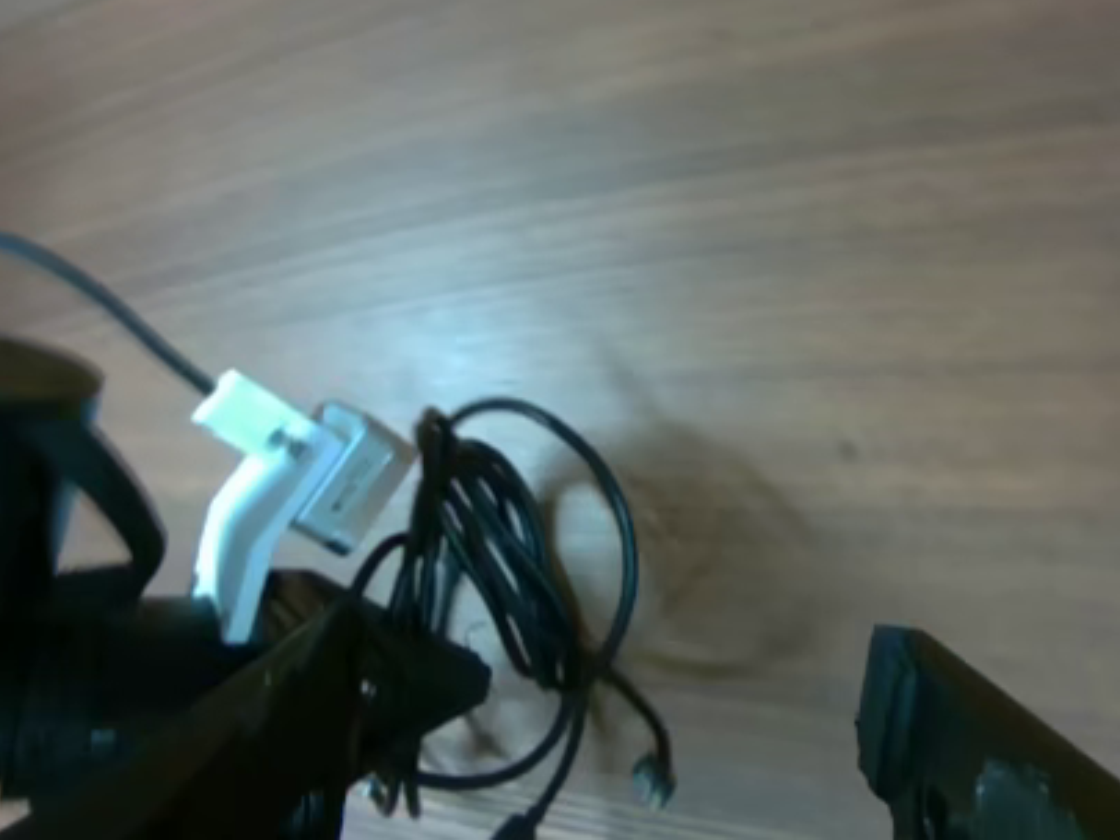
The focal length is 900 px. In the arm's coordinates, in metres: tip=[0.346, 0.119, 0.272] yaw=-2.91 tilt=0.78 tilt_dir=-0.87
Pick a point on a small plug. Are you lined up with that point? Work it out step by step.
Small plug: at (654, 780)
Spot straight below the gripper: (924, 601)
Error right in the picture ≈ -0.114 m
Error up in the picture ≈ -0.075 m
Picture right, in the arm's axes = (cos(yaw), sin(yaw)) = (cos(-2.91), sin(-2.91)) = (-0.973, -0.230)
Picture up, in the arm's axes = (-sin(yaw), cos(yaw)) = (0.230, -0.973)
Move = error right × picture right + error up × picture up = -0.114 × (-0.973, -0.230) + (-0.075) × (0.230, -0.973) = (0.094, 0.099) m
New position = tip + move = (0.346, 0.119) + (0.094, 0.099) = (0.440, 0.218) m
Distance to move = √(0.094² + 0.099²) = 0.137 m
Lined up (within 0.02 m)? 0.137 ≥ 0.02, so no
